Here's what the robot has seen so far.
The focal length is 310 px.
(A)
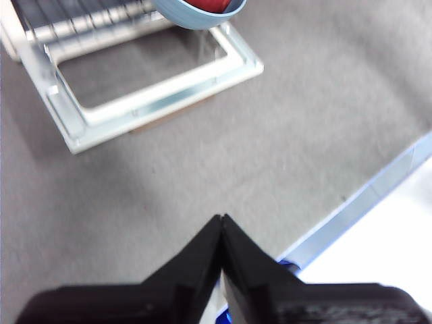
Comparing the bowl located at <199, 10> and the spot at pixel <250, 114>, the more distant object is the spot at pixel <250, 114>.
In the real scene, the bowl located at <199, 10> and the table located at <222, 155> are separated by 18.6 centimetres, point to point.
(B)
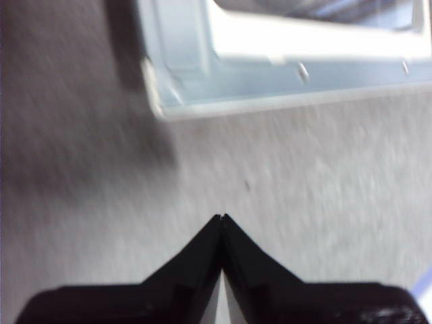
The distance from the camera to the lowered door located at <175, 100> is 11.8 centimetres.
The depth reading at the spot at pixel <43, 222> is 13.2 centimetres.
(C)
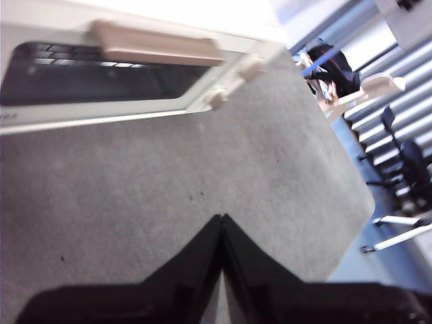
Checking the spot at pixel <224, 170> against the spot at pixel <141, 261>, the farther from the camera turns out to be the spot at pixel <224, 170>.
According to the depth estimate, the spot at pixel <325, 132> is 89.1 centimetres from the camera.
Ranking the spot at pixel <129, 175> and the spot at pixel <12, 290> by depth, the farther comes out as the spot at pixel <129, 175>.
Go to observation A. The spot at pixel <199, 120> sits 45.1 centimetres from the camera.
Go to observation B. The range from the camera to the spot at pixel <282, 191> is 22.1 centimetres.
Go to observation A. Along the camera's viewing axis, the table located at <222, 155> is 43.5 centimetres out.
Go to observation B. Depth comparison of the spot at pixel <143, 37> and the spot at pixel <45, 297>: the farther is the spot at pixel <143, 37>.
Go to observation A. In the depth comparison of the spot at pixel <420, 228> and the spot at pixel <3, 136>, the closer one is the spot at pixel <3, 136>.
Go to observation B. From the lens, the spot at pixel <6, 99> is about 12.3 centimetres away.
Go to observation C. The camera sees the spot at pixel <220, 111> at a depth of 60.4 centimetres.
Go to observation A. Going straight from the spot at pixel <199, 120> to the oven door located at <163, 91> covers 7.0 centimetres.
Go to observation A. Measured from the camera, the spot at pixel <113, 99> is 43.5 centimetres away.
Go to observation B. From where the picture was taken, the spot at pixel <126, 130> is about 15.2 centimetres away.
